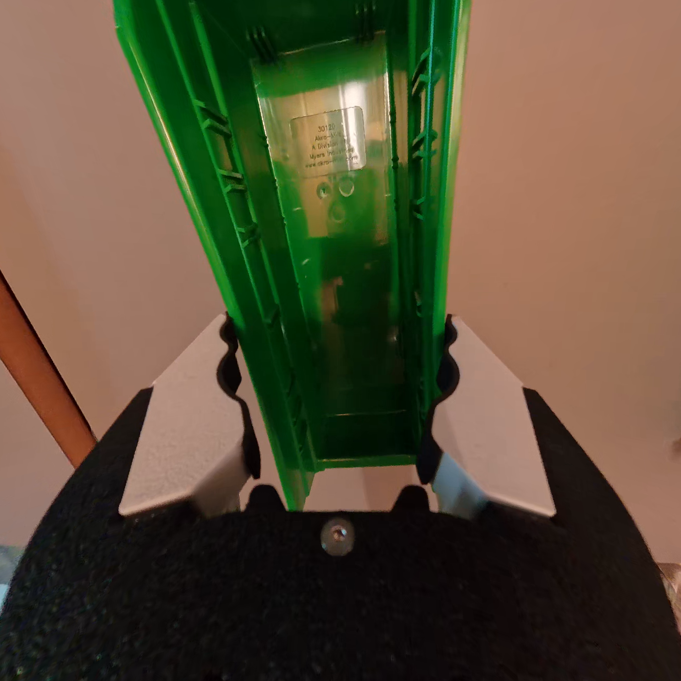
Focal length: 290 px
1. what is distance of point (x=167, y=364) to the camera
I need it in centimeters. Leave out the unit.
26.3
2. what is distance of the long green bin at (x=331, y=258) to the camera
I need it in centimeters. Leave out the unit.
19.0
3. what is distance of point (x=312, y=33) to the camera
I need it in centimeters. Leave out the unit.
14.2
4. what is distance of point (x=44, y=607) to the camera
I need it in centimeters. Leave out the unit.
4.5
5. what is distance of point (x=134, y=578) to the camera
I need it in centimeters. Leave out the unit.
4.6
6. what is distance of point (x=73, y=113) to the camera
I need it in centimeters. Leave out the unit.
17.9
